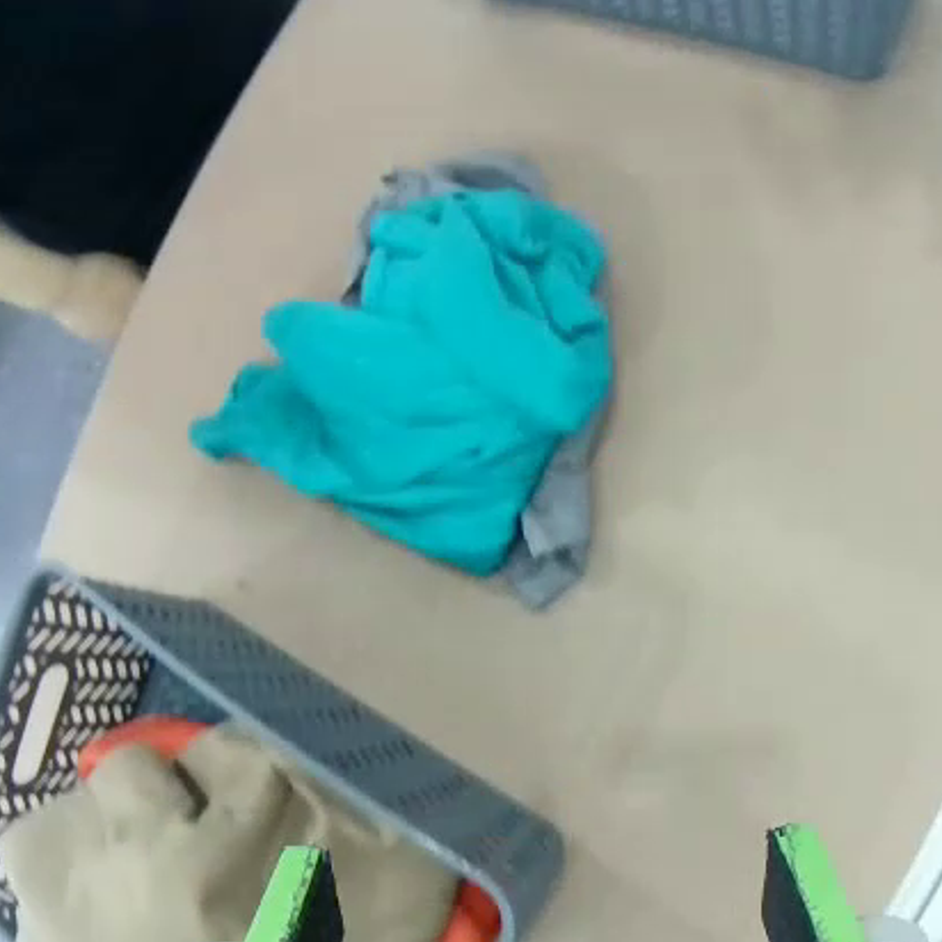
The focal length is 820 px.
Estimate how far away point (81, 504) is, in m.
0.528
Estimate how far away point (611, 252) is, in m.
0.435
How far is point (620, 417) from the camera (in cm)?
42.9
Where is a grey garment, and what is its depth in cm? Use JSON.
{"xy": [545, 563], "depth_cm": 42.6}
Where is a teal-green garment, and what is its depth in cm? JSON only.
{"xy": [417, 403], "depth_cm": 40.1}
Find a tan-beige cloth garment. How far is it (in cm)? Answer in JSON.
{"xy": [133, 876], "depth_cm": 30.1}
